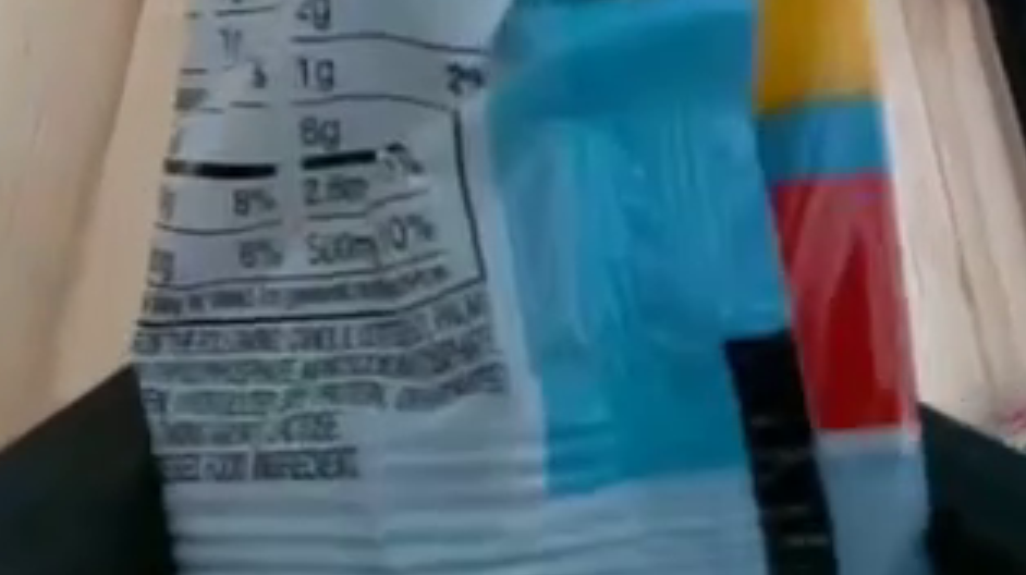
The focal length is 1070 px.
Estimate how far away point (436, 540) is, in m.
0.064
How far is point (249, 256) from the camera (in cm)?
7.2
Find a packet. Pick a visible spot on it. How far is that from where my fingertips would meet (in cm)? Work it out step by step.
Where the fingertips would meet: at (479, 339), depth ≈ 10.9 cm
Packet: at (521, 347), depth ≈ 6.4 cm
Ahead = object depth - fingertip depth = 6.4 - 10.9 = -4.5 cm
Right of the fingertips ≈ -0.2 cm
Down from the fingertips ≈ -0.7 cm
Total distance = sqrt(ahead^2 + right^2 + down^2) = sqrt((-4.5)^2 + (-0.2)^2 + (-0.7)^2) = 4.6 cm
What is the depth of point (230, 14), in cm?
7.4
